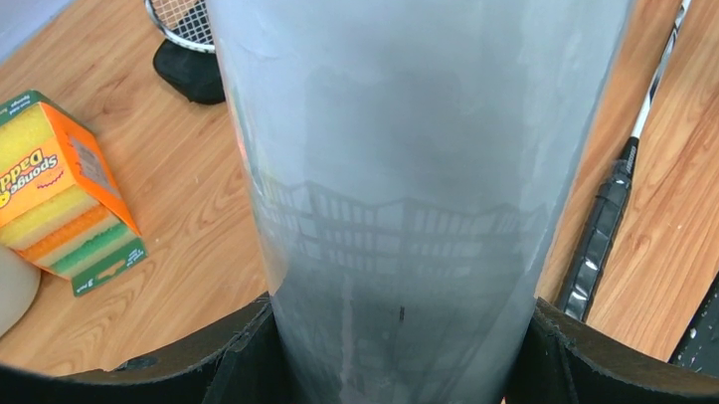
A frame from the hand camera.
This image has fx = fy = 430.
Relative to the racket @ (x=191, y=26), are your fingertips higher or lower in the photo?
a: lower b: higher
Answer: a
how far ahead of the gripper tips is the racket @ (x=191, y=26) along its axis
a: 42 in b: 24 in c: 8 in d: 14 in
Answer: d
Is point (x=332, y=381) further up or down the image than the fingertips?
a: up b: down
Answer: b
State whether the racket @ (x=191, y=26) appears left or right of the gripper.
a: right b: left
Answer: b
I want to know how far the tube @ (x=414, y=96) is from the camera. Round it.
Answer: 2 in
